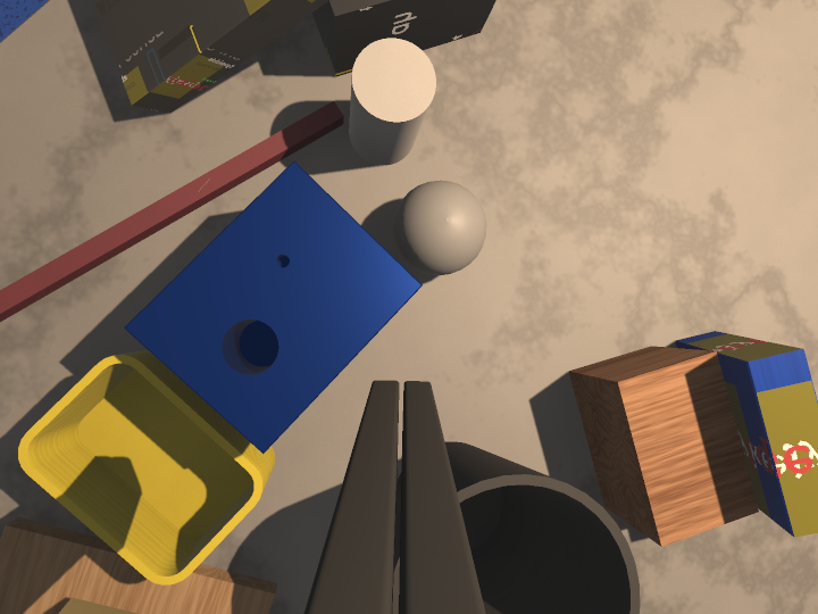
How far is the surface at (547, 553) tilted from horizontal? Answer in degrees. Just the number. 83
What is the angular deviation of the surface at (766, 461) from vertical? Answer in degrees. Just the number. 15
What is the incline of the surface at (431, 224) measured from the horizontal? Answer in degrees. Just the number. 21
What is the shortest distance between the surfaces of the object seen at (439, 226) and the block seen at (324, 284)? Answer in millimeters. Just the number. 9
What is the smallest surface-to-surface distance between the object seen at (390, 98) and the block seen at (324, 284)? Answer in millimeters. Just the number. 32
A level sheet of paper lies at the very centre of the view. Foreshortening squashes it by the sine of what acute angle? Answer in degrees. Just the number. 82
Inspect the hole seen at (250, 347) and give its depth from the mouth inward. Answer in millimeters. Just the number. 30
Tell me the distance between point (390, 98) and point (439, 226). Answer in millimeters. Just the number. 50
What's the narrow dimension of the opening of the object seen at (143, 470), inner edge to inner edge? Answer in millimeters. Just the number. 47
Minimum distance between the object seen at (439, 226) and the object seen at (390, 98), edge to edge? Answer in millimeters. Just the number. 17
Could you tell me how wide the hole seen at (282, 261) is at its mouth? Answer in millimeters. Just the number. 5
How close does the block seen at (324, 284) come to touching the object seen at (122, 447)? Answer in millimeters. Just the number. 10
